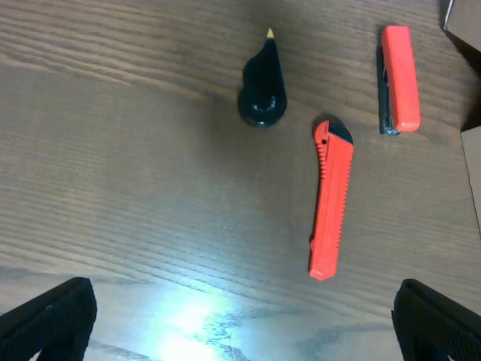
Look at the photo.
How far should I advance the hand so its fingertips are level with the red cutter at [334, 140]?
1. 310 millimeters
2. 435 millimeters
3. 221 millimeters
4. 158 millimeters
3. 221 millimeters
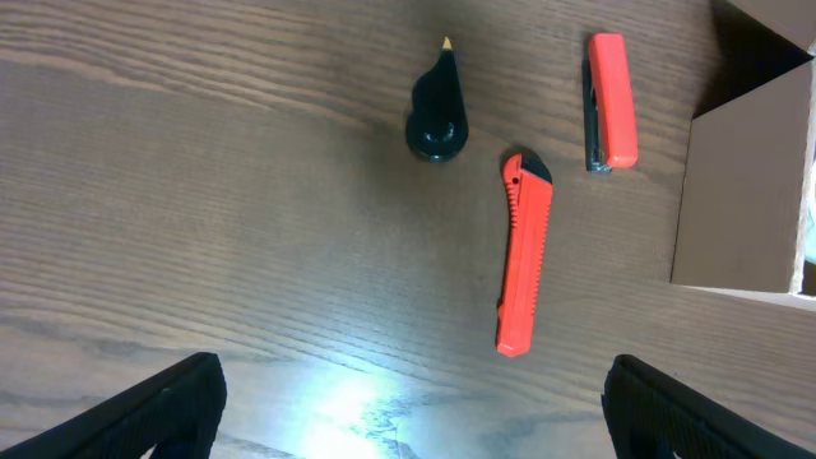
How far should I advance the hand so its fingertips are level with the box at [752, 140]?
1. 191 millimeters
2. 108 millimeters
1. 191 millimeters
